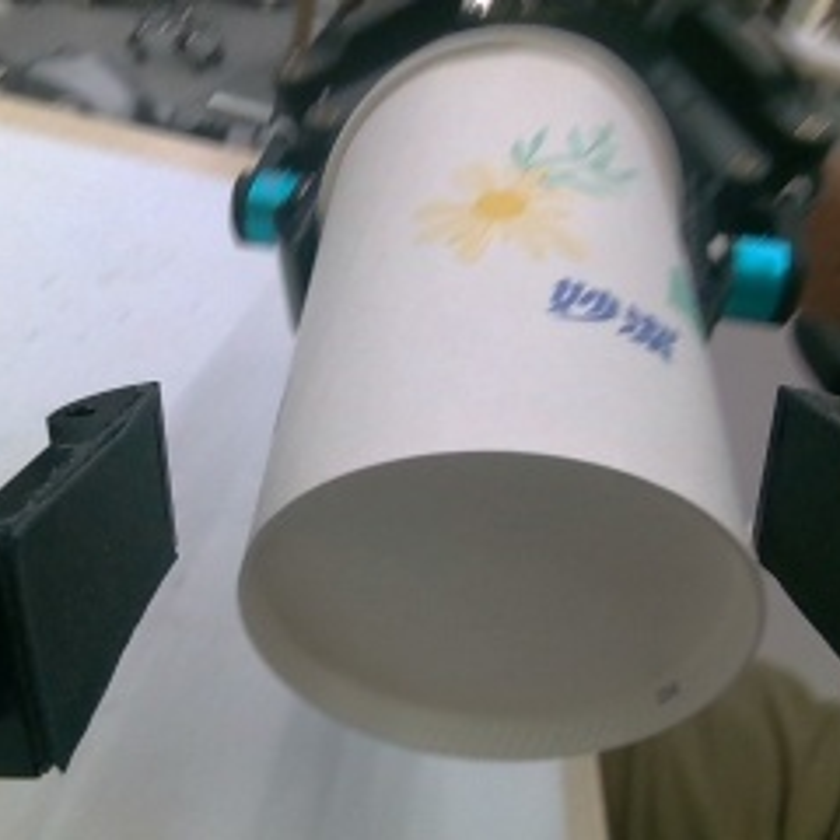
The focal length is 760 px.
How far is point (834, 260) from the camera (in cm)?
29.0
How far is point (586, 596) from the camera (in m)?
0.091
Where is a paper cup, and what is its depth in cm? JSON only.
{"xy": [502, 586], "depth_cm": 9.1}
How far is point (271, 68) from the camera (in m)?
3.168
